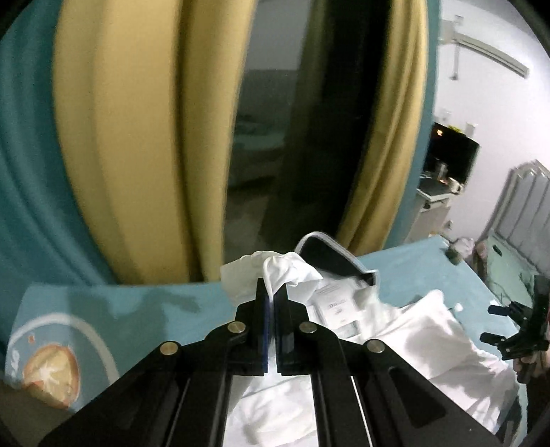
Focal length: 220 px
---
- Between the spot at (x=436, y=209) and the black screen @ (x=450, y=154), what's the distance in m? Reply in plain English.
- The estimated distance from the black screen @ (x=450, y=154) to the spot at (x=436, y=209) is 0.474 m.
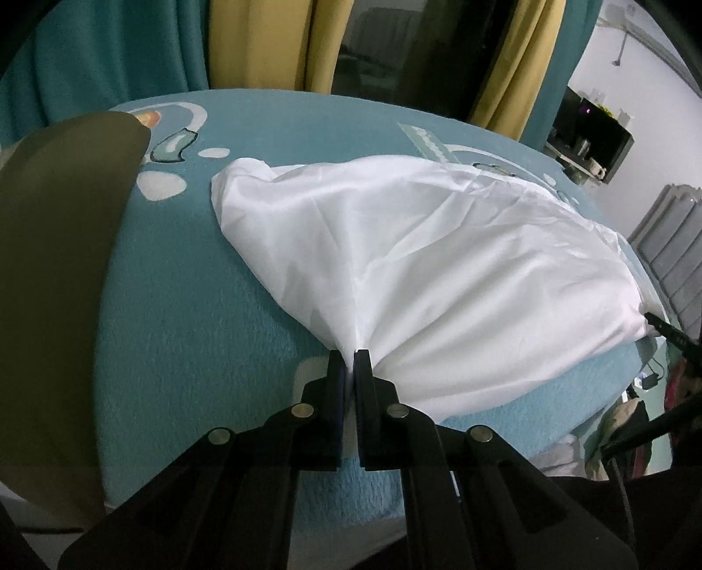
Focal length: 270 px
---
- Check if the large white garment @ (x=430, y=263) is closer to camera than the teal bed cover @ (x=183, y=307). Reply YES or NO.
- NO.
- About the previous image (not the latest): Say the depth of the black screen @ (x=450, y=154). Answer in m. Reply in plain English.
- As far as I can tell, the black screen @ (x=450, y=154) is 1.236 m from the camera.
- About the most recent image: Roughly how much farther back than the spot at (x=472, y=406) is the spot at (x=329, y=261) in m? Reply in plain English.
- Behind the spot at (x=472, y=406), at a greater camera distance, sits the spot at (x=329, y=261), by 0.031 m.
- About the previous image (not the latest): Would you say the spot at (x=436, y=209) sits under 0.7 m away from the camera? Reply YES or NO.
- NO.
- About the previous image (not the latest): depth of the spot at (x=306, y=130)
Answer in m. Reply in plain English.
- From the lens, the spot at (x=306, y=130) is about 0.900 m away.
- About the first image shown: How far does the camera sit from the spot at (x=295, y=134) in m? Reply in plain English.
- Seen from the camera, the spot at (x=295, y=134) lies at a depth of 0.886 m.
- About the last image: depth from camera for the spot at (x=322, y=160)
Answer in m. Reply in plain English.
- The range from the camera to the spot at (x=322, y=160) is 0.238 m.
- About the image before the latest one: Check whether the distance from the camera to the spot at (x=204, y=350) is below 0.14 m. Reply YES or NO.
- YES.
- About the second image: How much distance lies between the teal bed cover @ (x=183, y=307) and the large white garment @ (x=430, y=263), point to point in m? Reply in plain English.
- Measured in 3D, the distance from the teal bed cover @ (x=183, y=307) to the large white garment @ (x=430, y=263) is 0.150 m.
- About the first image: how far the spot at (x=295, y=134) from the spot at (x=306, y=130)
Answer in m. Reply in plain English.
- The distance separating the spot at (x=295, y=134) and the spot at (x=306, y=130) is roughly 0.056 m.
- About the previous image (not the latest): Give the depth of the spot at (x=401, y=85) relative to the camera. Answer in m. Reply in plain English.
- As far as I can tell, the spot at (x=401, y=85) is 0.601 m from the camera.
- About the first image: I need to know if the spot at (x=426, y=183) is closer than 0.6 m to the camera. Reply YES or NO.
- NO.
